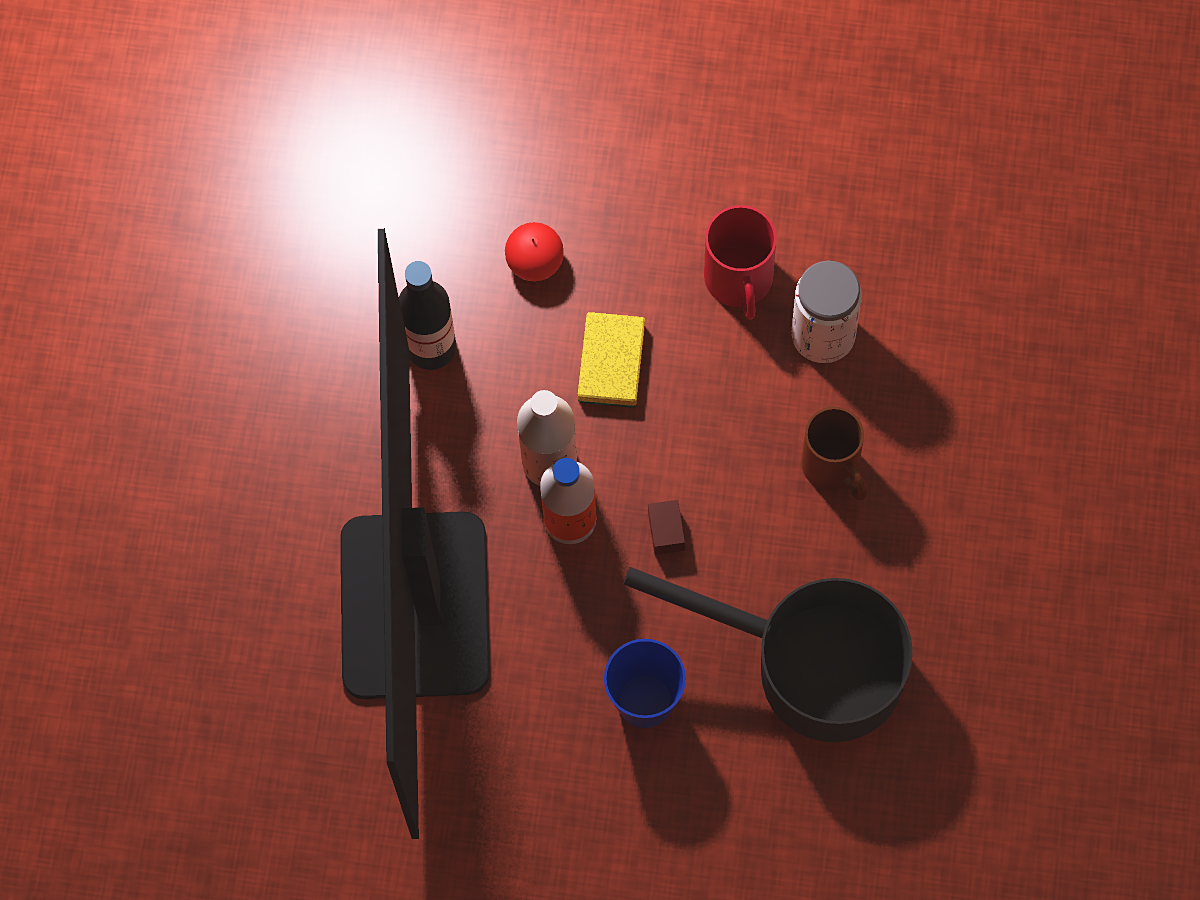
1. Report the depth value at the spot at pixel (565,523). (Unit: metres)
3.76
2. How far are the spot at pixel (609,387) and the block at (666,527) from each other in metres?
0.19
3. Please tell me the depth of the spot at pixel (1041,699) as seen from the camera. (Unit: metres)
3.76
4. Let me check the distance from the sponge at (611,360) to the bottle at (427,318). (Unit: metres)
0.25
